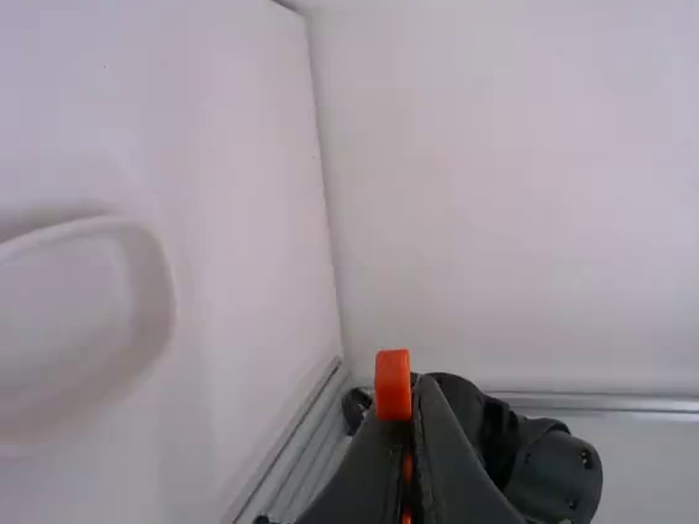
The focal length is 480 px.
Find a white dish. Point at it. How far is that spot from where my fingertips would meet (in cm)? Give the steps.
Where the fingertips would meet: at (408, 407), depth ≈ 9.5 cm
White dish: at (87, 286), depth ≈ 40.5 cm
Forward = object depth - fingertip depth = 40.5 - 9.5 = 31.0 cm
Right of the fingertips ≈ -27.0 cm
Down from the fingertips ≈ 1.1 cm
Distance = √(forward² + right² + down²) = √(31.0² + (-27.0)² + 1.1²) = 41.1 cm
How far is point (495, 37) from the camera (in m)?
0.86
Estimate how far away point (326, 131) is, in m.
0.96
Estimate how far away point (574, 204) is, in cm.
90.1
